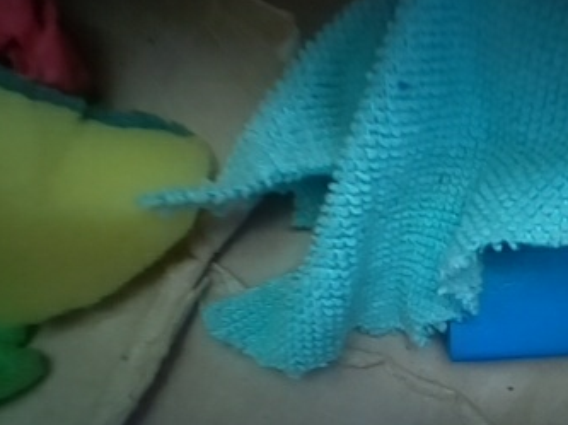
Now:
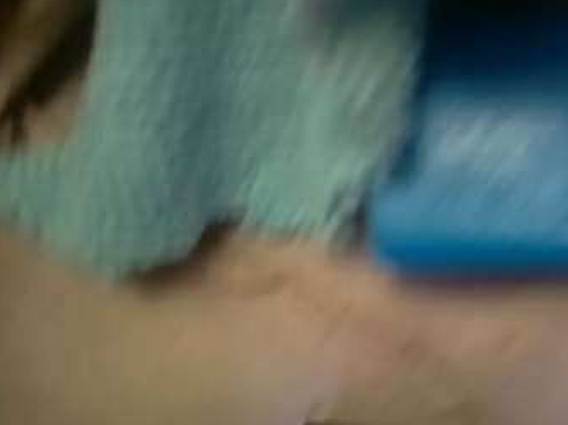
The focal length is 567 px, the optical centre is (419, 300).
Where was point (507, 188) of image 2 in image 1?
[519, 322]
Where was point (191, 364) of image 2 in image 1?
[329, 413]
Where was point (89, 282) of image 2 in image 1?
[262, 369]
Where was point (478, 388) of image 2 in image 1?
[497, 413]
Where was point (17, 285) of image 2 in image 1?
[214, 375]
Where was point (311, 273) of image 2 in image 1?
[398, 355]
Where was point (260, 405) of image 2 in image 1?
out of view
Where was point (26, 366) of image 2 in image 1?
[224, 423]
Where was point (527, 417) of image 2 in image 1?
out of view
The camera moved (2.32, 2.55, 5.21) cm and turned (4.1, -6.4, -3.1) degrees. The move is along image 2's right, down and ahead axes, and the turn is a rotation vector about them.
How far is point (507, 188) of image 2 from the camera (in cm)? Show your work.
In image 1: (519, 322)
Lens distortion: small
Without the rotation = (519, 322) rotated by (-4.1, 6.4, 3.1) degrees = (584, 371)
Parallax in y = 371 - 188 = 183 px
Pixels from centre = 371 - 300 = 71 px
Depth = (focal length · move down - pixels from centre · move ahead) / parallax = (567 · 2.55 - 71 · 5.21) / 183 = (1445.85 - 369.91) / 183 = 1075.94 / 183 = 5.9 cm
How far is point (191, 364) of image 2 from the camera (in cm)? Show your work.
In image 1: (329, 413)
Lens distortion: small
Without the rotation = (329, 413) rotated by (-4.1, 6.4, 3.1) degrees = (385, 451)
Parallax in x = 385 - 191 = 194 px
Pixels from centre = 385 - 419 = -34 px
Depth = (focal length · move right - pixels from centre · move ahead) / parallax = (567 · 2.32 - (-34) · 5.21) / 194 = (1315.44 - (-177.14)) / 194 = 1492.58 / 194 = 7.7 cm
